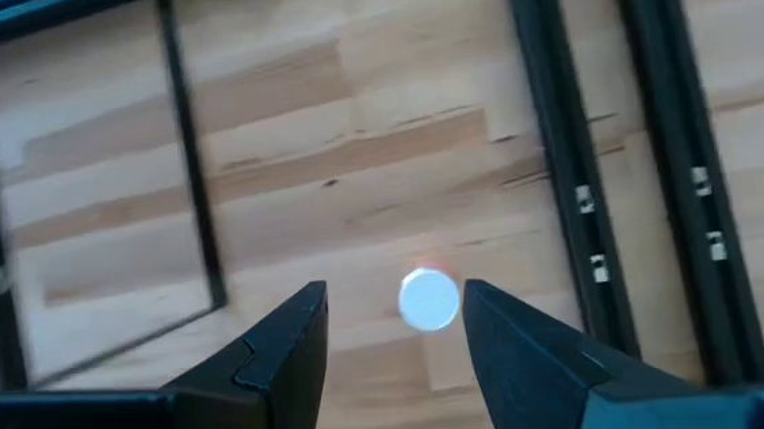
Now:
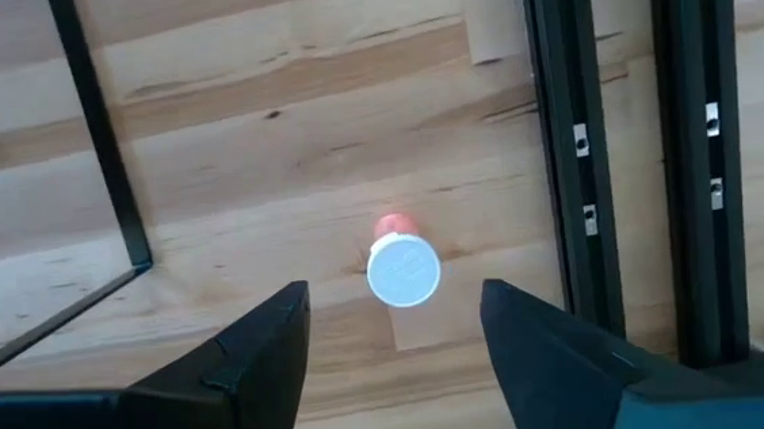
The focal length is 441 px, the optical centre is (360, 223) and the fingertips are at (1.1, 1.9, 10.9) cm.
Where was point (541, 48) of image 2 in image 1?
[545, 126]
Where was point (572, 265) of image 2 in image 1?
[587, 310]
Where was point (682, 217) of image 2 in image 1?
[691, 270]
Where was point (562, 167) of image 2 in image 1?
[570, 222]
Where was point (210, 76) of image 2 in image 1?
[284, 153]
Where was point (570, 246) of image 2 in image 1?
[584, 293]
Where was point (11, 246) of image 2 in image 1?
[122, 285]
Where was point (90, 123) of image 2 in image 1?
[193, 190]
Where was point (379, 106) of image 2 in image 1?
[416, 175]
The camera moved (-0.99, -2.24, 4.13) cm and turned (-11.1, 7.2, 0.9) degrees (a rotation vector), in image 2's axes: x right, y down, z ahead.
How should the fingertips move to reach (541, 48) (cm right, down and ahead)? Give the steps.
Match in image 1: (545, 126)
Lens distortion: small
Without the rotation = (545, 126) rotated by (11.1, -7.2, -0.9) degrees = (490, 35)
Disparity in x = 490 - 541 = -51 px
Pixels from centre = 490 - 360 = 130 px
Depth = (focal length × move right - pixels from centre × move ahead) / disparity = (441 × (-0.99) - 130 × 4.13) / (-51) = (-436.59 - 536.9) / (-51) = -973.49 / (-51) = 19.1 cm
Right of the camera = (x - centre x) × depth / focal length = (541 - 360) × 19.1 / 441 = 7.8 cm
Down from the camera = (y - centre y) × depth / focal length = (48 - 223) × 19.1 / 441 = -7.6 cm
From the fingertips = (right, down, depth) - fingertips = (7.8, -7.6, 19.1) - (1.1, 1.9, 10.9) = (6.7, -9.5, 8.2) cm
If I closed now, would that point be between the fingertips? no
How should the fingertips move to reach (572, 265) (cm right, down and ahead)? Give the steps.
Match in image 1: (587, 310)
Lens distortion: small
Without the rotation = (587, 310) rotated by (11.1, -7.2, -0.9) degrees = (518, 218)
Disparity in x = 518 - 572 = -54 px
Pixels from centre = 518 - 360 = 158 px
Depth = (focal length × move right - pixels from centre × move ahead) / disparity = (441 × (-0.99) - 158 × 4.13) / (-54) = (-436.59 - 652.54) / (-54) = -1089.13 / (-54) = 20.2 cm
Right of the camera = (x - centre x) × depth / focal length = (572 - 360) × 20.2 / 441 = 9.7 cm
Down from the camera = (y - centre y) × depth / focal length = (265 - 223) × 20.2 / 441 = 1.9 cm
From the fingertips = (right, down, depth) - fingertips = (9.7, 1.9, 20.2) - (1.1, 1.9, 10.9) = (8.6, 0.0, 9.3) cm
If I closed now, would that point be between the fingertips? no
